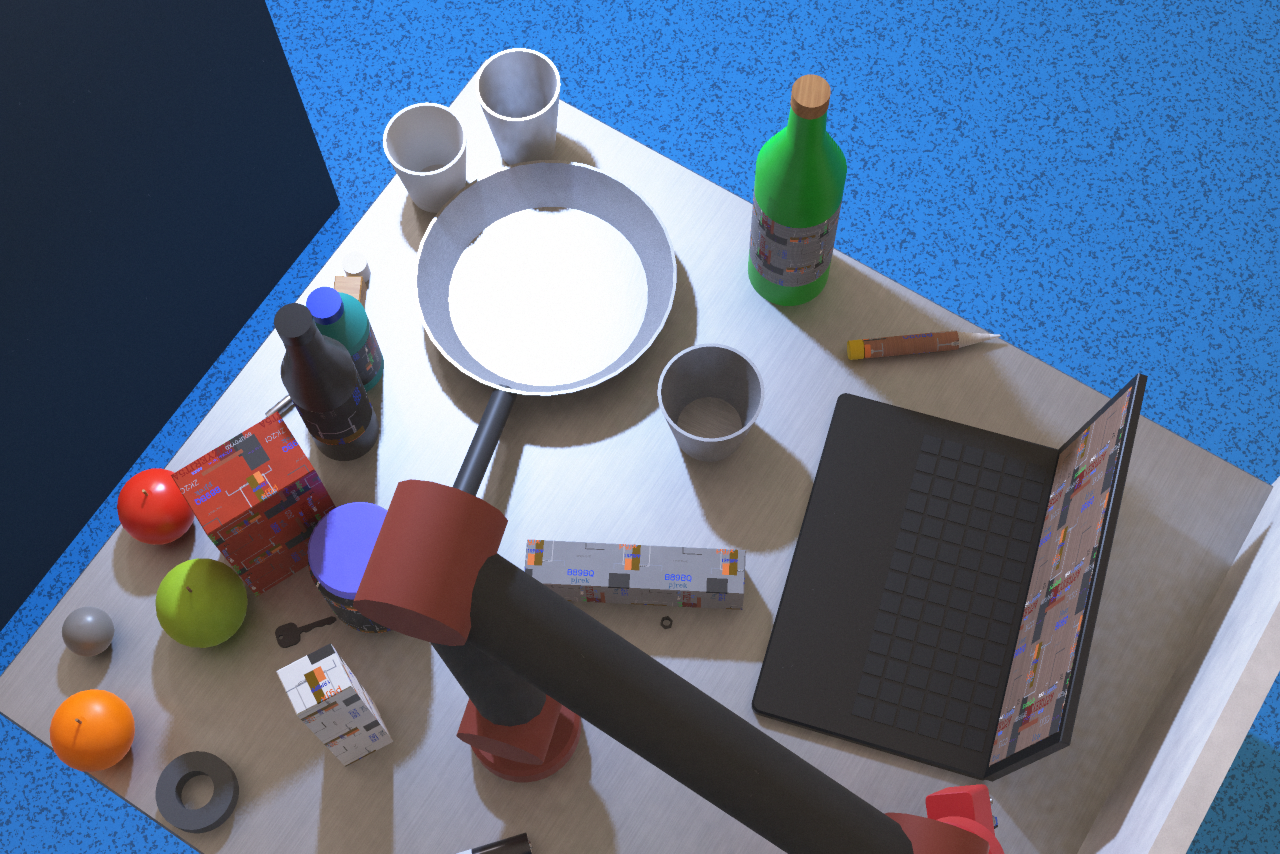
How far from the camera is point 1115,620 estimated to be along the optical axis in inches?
57.94

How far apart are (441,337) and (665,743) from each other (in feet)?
1.99

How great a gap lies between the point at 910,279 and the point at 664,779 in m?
1.04

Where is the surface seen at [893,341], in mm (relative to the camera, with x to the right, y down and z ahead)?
(230, -78, 1555)

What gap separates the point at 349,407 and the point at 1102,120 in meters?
1.34

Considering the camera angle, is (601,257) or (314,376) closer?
(314,376)

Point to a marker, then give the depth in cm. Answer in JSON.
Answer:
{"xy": [913, 344], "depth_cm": 155.4}

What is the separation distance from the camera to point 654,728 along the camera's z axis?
1.04 m

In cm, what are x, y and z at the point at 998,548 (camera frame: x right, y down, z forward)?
(31.1, 10.5, 148.4)

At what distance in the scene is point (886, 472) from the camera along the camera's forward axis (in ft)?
4.97

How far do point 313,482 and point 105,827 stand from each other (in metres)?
0.88

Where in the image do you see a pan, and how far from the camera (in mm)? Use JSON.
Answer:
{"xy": [541, 286], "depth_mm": 1599}

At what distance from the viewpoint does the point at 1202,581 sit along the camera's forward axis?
1483 millimetres

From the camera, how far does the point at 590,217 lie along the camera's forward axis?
162.5 cm

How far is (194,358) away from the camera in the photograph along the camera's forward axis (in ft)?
7.24

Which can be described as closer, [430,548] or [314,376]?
[430,548]

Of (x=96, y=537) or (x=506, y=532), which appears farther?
(x=96, y=537)

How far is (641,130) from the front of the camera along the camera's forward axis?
2381 millimetres

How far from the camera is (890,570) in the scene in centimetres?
148.0
